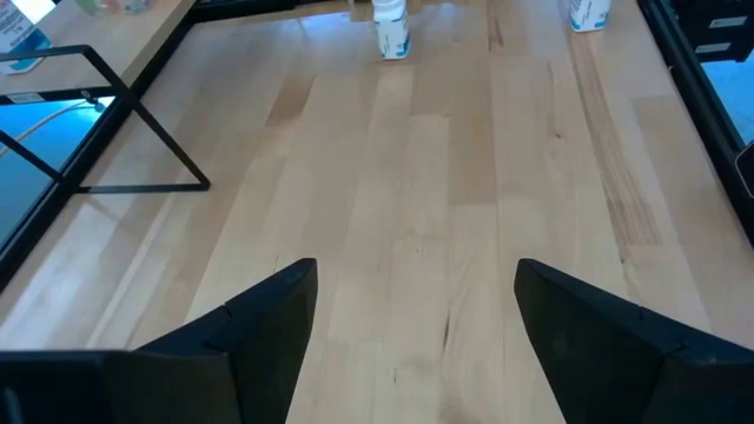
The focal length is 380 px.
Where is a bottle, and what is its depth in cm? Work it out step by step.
Pixel: (391, 21)
Edge pixels: (377, 30), (407, 26)
Apparent size = sqrt((407 - 377)^2 + (30 - 26)^2) = 30 px
Physical size ≈ 3.8 cm
Distance = focal length * physical size / apparent size = 380 * 3.8 / 30 = 48.1 cm
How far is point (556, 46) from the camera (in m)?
0.475
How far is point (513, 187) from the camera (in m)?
0.366
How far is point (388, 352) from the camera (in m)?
0.300
